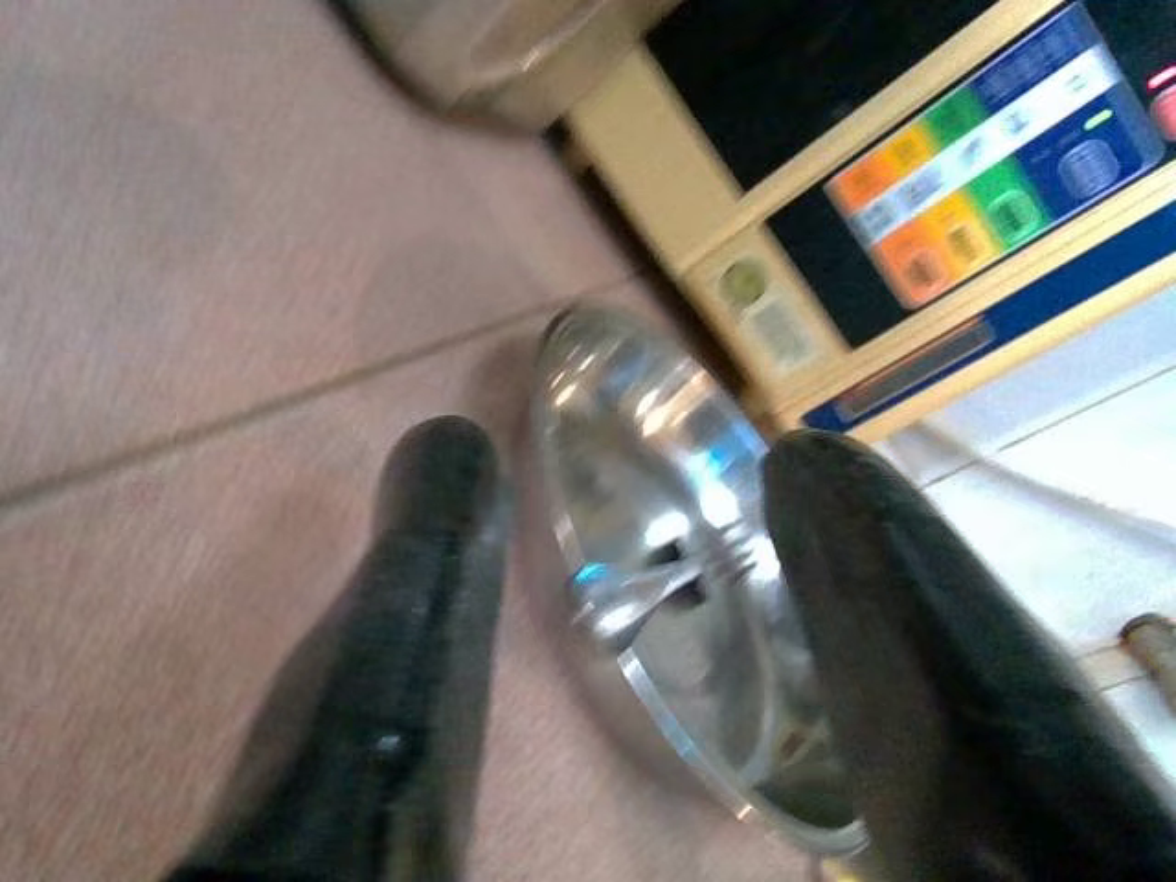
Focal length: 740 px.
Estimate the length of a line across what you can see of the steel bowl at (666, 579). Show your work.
Physical span ≈ 13.6 cm
Opposite edges: (596, 309), (724, 803)
Apparent span = √((724 − 596)² + (803 − 309)²) = 510 px
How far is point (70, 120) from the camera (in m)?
0.142
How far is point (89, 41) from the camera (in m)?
0.155
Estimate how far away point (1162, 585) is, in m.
0.486
